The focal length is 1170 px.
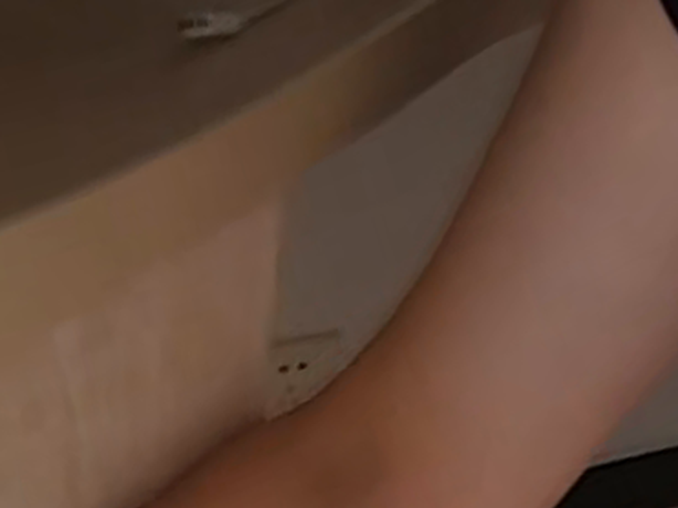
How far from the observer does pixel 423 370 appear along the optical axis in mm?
345

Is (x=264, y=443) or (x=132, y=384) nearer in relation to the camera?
(x=132, y=384)

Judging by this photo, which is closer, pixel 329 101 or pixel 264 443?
pixel 329 101

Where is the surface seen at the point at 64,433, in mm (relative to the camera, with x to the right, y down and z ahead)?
(-84, 55, 355)

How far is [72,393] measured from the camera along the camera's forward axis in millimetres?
347

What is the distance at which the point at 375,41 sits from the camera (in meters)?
0.353

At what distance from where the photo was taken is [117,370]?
0.349m

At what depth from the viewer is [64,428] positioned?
35.3 cm

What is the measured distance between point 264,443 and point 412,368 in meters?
0.071

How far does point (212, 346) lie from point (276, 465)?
0.145ft

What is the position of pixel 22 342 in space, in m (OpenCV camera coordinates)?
(-0.089, 0.025, 0.324)

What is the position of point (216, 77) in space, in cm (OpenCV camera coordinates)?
(-3.4, -4.9, 32.5)

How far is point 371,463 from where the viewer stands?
14.32 inches

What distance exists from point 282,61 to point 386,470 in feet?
0.425

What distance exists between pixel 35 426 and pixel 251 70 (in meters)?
0.125

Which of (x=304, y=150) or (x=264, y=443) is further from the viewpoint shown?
(x=264, y=443)

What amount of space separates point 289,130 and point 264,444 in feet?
0.381

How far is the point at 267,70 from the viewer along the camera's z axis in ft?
1.068

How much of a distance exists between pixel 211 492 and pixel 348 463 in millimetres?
46

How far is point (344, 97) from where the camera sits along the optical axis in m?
0.350

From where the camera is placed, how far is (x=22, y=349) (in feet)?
1.068
